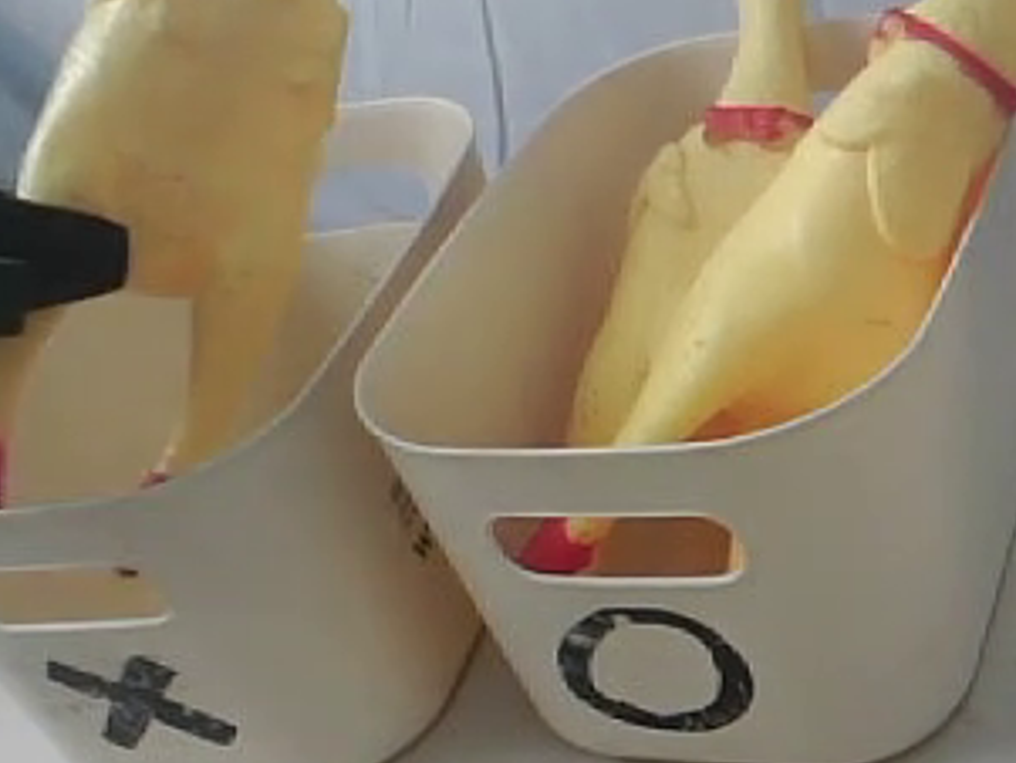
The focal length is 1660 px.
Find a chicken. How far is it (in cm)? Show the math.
Location: (818, 288)
Edge pixels: (819, 124), (960, 227)
Apparent size = sqrt((960 - 819)^2 + (227 - 124)^2) = 175 px
Physical size: about 5.0 cm
Depth = focal length * physical size / apparent size = 1660 * 5.0 / 175 = 47.4 cm
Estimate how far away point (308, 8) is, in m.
0.502
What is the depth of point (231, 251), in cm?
52.2
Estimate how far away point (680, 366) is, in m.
0.480
